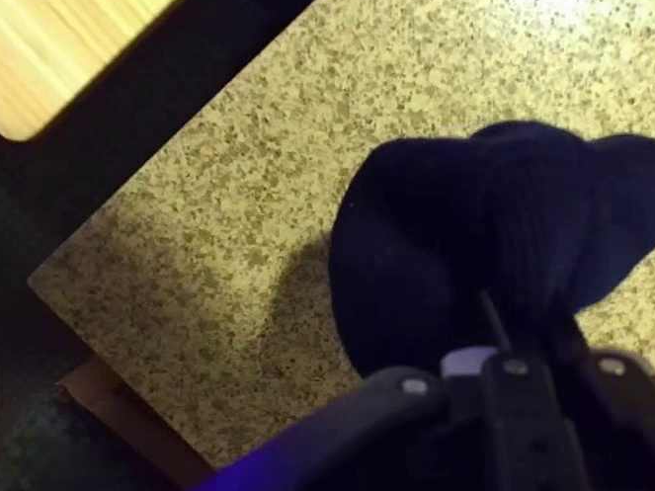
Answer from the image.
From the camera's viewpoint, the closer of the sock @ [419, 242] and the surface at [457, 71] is the sock @ [419, 242].
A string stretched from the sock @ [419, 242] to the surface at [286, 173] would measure 29.1 cm.
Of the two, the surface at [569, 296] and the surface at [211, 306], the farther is the surface at [211, 306].
